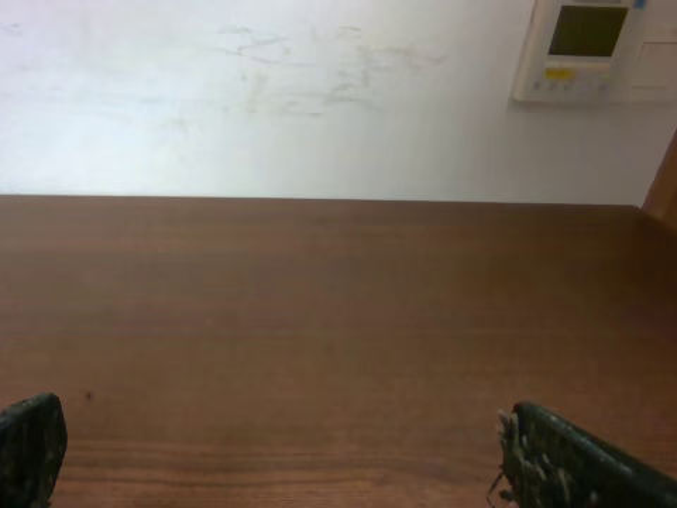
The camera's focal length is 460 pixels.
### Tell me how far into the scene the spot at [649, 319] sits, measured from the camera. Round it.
18 in

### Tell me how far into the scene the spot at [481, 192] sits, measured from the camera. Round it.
26 in

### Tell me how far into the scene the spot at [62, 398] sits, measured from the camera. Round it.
12 in

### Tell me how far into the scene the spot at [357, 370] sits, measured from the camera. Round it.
14 in

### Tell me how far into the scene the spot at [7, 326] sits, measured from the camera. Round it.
14 in

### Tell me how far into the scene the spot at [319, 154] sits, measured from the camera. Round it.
24 in

